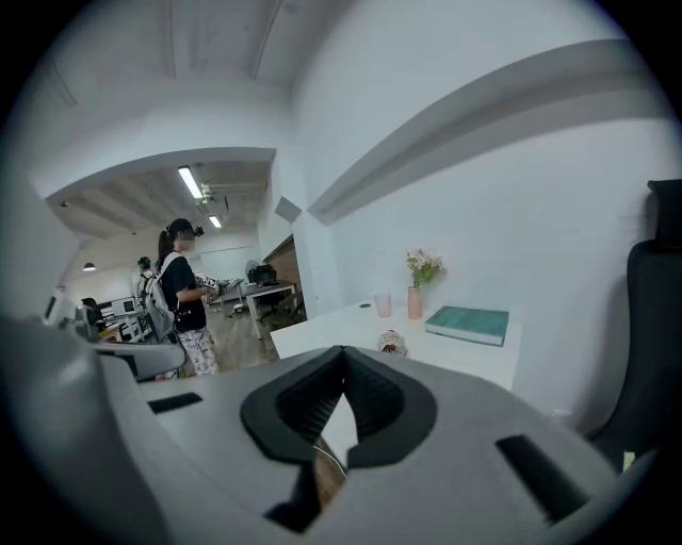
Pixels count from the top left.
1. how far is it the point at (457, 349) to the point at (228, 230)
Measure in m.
5.68 m
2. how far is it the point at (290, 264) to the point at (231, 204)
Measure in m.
2.97 m
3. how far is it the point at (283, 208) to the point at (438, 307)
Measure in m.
1.37 m
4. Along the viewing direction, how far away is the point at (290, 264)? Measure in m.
2.63 m
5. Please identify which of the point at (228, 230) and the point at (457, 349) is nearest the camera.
the point at (457, 349)
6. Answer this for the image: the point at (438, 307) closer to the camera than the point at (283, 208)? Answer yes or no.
yes
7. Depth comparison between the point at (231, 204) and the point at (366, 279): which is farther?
the point at (231, 204)
